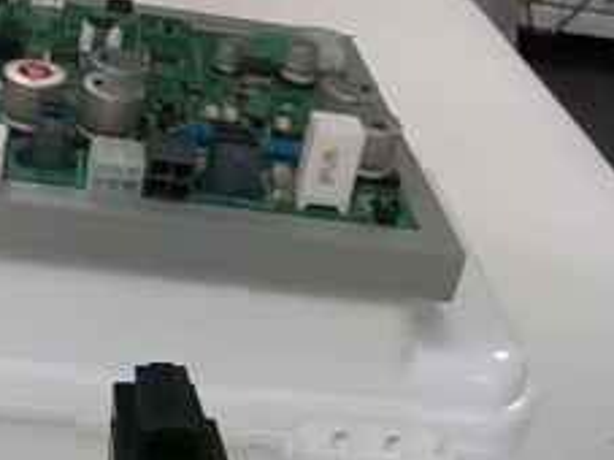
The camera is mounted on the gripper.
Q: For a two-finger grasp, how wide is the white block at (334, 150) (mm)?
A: 16 mm
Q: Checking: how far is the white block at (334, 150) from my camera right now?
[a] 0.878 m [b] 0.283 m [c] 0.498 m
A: [b]
